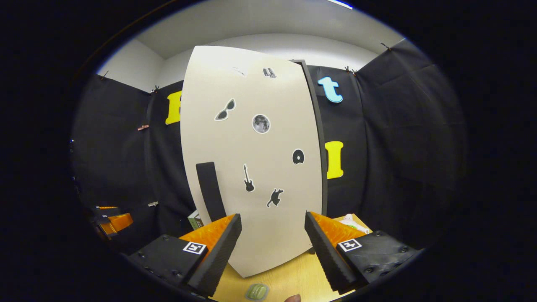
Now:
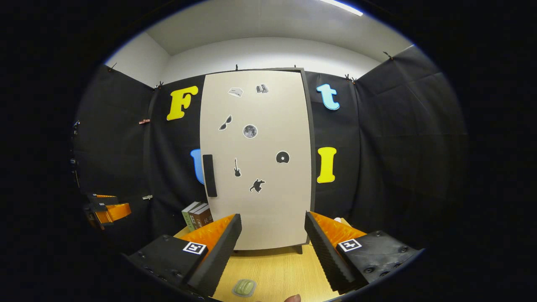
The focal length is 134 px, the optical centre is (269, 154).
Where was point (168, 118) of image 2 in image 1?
[166, 122]
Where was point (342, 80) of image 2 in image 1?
[343, 72]
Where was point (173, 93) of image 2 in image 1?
[169, 96]
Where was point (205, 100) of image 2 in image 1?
moved
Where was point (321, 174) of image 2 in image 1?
[330, 169]
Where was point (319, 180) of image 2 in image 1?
[328, 175]
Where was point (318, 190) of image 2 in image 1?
[329, 185]
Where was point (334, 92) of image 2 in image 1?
[335, 85]
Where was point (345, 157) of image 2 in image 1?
[352, 150]
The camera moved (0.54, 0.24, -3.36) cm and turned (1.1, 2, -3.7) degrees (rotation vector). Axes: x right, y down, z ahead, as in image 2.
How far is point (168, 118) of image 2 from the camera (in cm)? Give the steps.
Match in image 1: (166, 122)
Lens distortion: too large to triangulate
Depth by eye ≈ 68.0 cm
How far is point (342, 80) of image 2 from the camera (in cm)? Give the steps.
Match in image 1: (343, 72)
Lens distortion: too large to triangulate
Depth by eye ≈ 93.2 cm
